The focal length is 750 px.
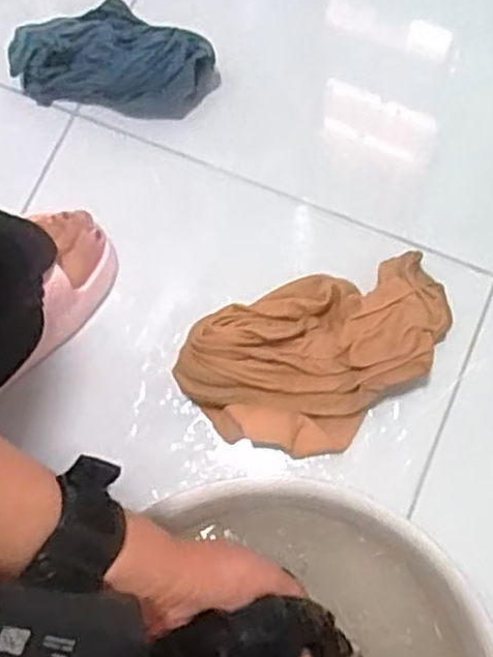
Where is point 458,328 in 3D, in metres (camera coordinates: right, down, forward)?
(0.181, 0.000, 0.626)

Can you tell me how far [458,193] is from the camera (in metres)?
0.65

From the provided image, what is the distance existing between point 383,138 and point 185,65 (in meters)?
0.18

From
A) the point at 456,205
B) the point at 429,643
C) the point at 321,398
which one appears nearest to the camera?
the point at 429,643

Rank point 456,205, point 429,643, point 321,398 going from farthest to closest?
1. point 456,205
2. point 321,398
3. point 429,643

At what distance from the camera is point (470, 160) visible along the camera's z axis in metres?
0.66

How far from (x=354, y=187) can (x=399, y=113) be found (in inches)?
3.47

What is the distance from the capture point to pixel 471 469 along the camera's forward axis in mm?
630

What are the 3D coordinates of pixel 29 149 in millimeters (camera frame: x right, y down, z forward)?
(-193, -161, 702)

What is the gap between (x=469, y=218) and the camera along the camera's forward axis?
25.25 inches

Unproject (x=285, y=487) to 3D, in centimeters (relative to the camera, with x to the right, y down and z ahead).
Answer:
(2.6, 10.5, 49.3)

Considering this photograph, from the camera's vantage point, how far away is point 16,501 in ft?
1.07

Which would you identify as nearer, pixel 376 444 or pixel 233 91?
pixel 376 444

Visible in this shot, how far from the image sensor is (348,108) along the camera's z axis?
68.3 cm

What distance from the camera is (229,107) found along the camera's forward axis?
701 mm

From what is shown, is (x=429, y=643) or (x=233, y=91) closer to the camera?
(x=429, y=643)

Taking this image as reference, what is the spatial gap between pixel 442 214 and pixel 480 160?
2.44 inches

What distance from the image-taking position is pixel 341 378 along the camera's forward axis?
0.58 metres

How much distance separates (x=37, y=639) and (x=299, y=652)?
135 millimetres

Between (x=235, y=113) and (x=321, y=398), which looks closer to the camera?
(x=321, y=398)

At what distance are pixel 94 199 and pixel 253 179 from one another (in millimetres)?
145

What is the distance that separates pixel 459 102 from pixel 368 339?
258mm

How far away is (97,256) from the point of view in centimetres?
63.9
